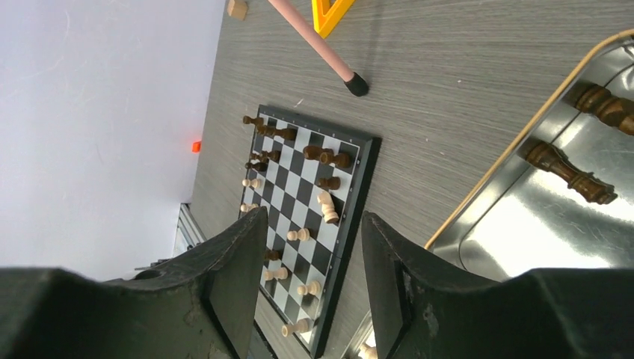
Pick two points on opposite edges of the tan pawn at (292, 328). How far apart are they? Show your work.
True size ≈ 3.7 cm
Endpoints: (282, 331), (309, 324)
Size in pixels = √((309 − 282)² + (331 − 324)²) = 28 px
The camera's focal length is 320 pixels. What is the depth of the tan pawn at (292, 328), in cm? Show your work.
Depth = focal length × true size / size in pixels = 320 × 3.7 / 28 = 42.3 cm
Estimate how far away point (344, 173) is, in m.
0.371
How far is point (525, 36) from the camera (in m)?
0.241
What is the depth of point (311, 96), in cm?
46.0
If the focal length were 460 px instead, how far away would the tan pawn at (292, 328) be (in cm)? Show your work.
Depth = focal length × true size / size in pixels = 460 × 3.7 / 28 = 60.8 cm
